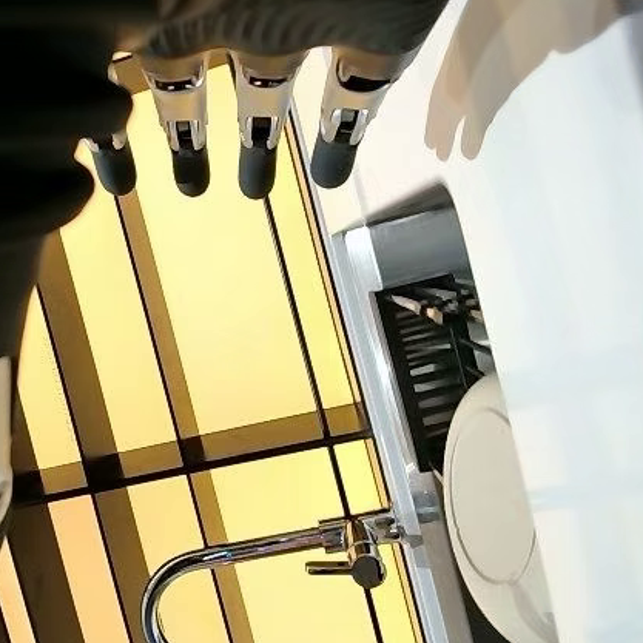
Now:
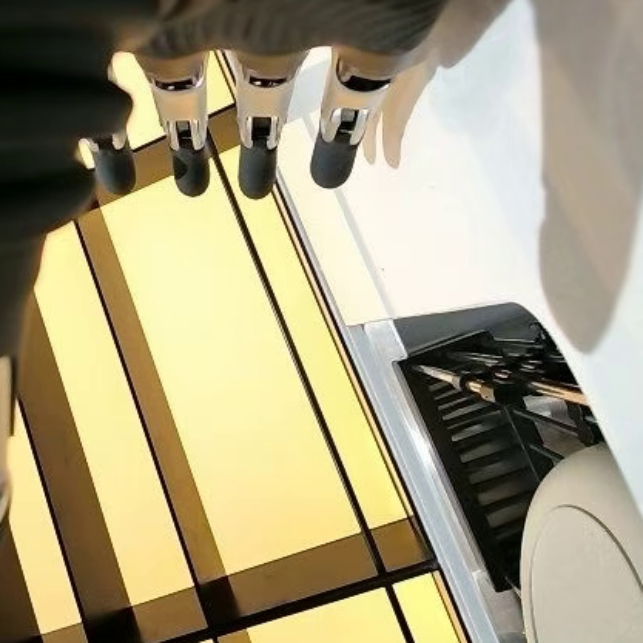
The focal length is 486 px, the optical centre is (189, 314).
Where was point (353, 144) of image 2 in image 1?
on the gripper
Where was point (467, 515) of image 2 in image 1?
[406, 403]
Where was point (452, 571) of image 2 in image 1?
[386, 444]
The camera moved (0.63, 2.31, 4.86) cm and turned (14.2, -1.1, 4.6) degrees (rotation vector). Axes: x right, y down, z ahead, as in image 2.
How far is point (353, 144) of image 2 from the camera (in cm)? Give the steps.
Match in image 1: it moves with the camera, so can't triangulate
Estimated depth: about 13.0 cm
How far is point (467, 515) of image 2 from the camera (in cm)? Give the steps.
Match in image 1: (406, 403)
Lens distortion: small
Corrected for the turn = (406, 403) rotated by (-14.2, 1.1, -4.6) degrees = (447, 517)
Shift in x = 447 - 467 = -20 px
Pixels from centre = 447 - 189 = 258 px
Depth = (focal length * move right - pixels from centre * move ahead) / shift = (486 * 0.63 - 258 * 4.86) / (-20) = (306.18 - 1253.88) / (-20) = -947.7 / (-20) = 47.4 cm
